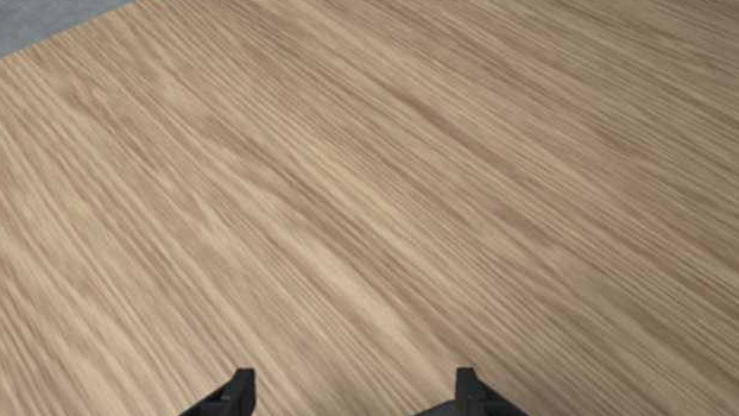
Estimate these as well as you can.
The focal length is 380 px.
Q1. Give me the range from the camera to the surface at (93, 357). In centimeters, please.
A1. 18.7 centimetres

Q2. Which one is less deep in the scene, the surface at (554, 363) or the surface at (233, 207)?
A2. the surface at (554, 363)

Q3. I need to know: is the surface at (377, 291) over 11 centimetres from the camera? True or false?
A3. true

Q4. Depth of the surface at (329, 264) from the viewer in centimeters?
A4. 21.3 centimetres

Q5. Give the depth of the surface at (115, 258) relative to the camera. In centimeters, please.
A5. 21.3 centimetres

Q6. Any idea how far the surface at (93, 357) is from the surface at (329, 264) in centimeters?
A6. 12.2 centimetres

